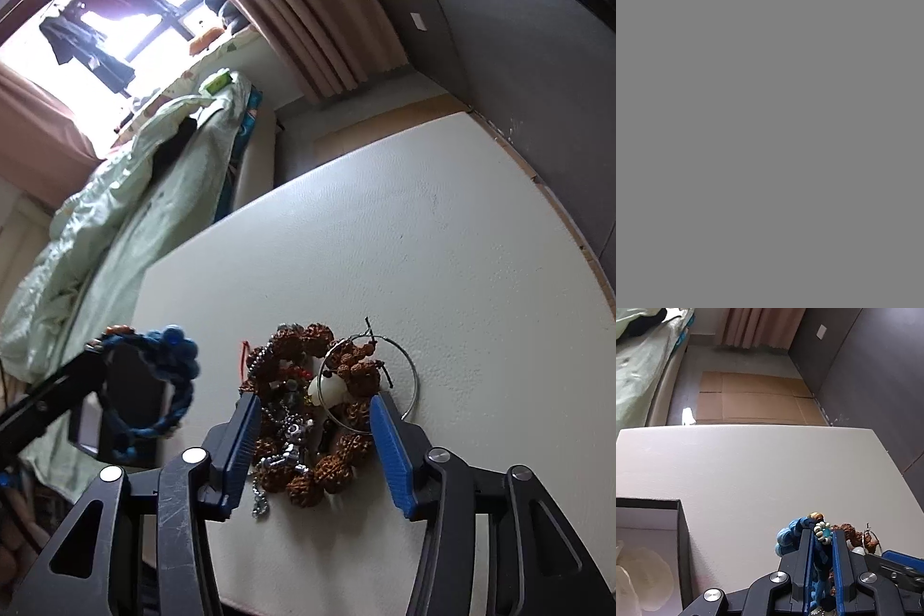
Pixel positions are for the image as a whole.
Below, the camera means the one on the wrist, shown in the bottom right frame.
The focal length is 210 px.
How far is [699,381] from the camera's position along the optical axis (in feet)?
3.741

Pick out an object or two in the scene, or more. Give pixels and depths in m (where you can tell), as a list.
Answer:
- white table (750, 475): 0.256 m
- blue braided bracelet (788, 534)

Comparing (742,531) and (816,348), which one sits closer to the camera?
(742,531)

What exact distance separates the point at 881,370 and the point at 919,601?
2.962ft

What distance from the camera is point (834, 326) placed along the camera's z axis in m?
1.030

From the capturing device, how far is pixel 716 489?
0.767ft

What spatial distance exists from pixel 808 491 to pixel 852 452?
0.118 metres

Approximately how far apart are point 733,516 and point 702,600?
6.17 inches

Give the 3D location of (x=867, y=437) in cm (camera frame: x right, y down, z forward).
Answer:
(17.3, -4.7, 35.8)

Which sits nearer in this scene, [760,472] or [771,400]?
[760,472]

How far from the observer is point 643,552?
0.550 feet

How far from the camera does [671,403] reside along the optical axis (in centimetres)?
97.7

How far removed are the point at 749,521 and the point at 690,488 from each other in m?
0.075

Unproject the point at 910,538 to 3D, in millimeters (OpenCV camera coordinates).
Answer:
(187, 105, 233)

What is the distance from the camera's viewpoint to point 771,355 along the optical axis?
1.563 m

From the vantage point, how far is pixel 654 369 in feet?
1.470

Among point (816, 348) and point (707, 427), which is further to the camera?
point (816, 348)

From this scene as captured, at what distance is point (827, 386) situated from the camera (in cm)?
112.0
